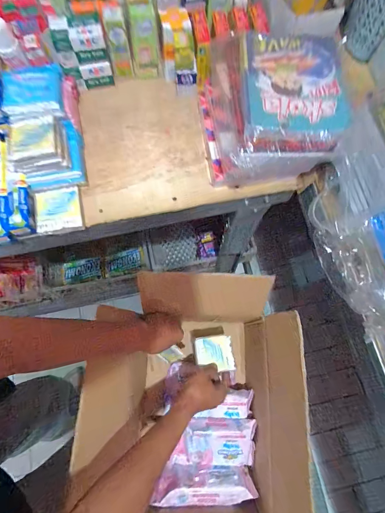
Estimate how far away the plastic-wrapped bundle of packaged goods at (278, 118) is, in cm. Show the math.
Edges: (251, 31), (251, 182)
Actual size ~ 27.0 cm
Size in pixels = 182 - 31 = 151 px
Focal length ~ 280 px
Depth = focal length * actual size / size in pixels = 280 * 27.0 / 151 = 50.1 cm
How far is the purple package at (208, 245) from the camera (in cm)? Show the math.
Edges: (206, 231), (206, 258)
Actual size ~ 11.0 cm
Size in pixels = 258 - 231 = 27 px
Depth = focal length * actual size / size in pixels = 280 * 11.0 / 27 = 114.1 cm
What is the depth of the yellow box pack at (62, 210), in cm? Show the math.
Edges: (35, 214), (81, 207)
Actual size ~ 8.2 cm
Size in pixels = sqrt((81 - 35)**2 + (214 - 207)**2) = 47 px
Depth = focal length * actual size / size in pixels = 280 * 8.2 / 47 = 48.9 cm
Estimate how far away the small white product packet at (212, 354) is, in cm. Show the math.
Edges: (194, 353), (232, 353)
Actual size ~ 8.2 cm
Size in pixels = 232 - 194 = 38 px
Depth = focal length * actual size / size in pixels = 280 * 8.2 / 38 = 60.4 cm
